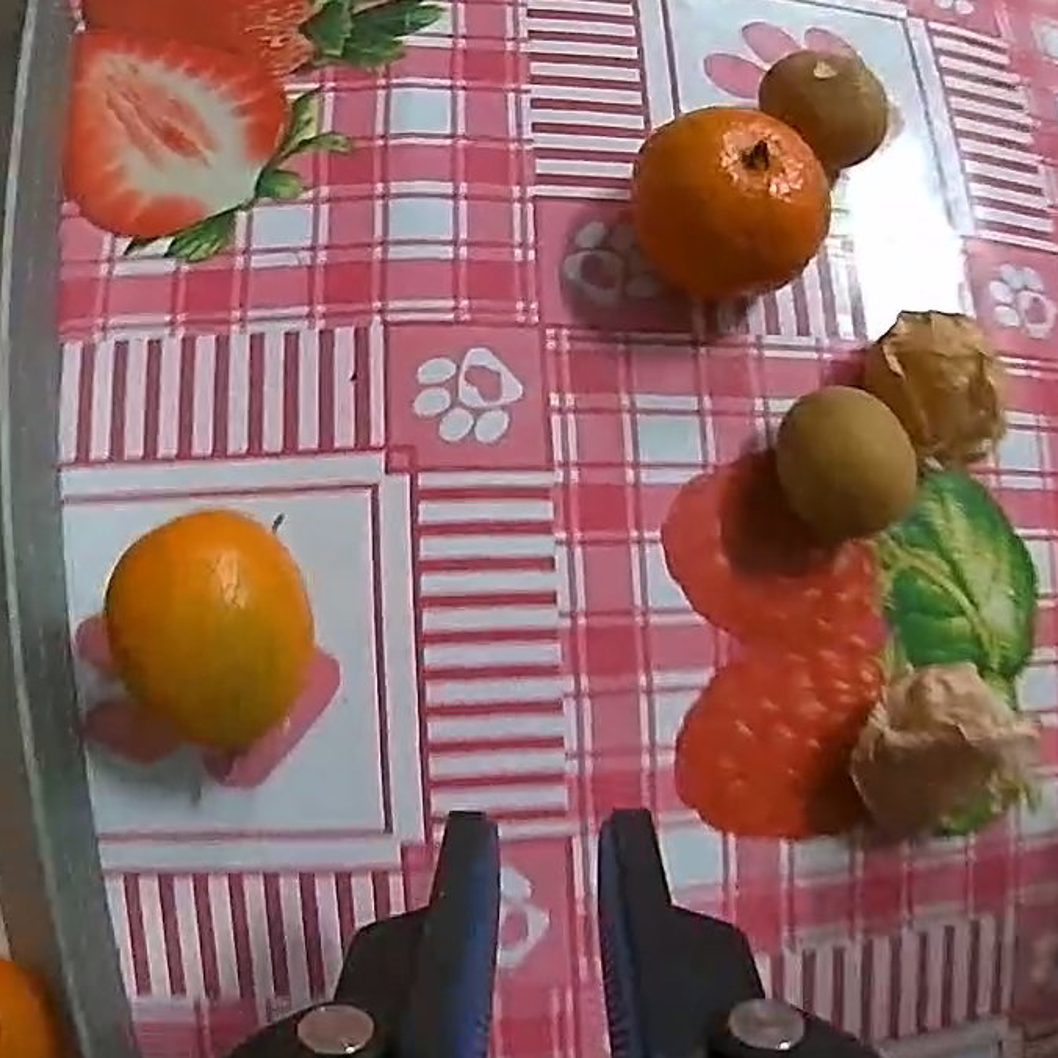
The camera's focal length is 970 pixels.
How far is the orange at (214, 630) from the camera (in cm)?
14.8
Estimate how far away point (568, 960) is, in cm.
16.9
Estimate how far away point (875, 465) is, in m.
0.164
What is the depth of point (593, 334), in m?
0.181
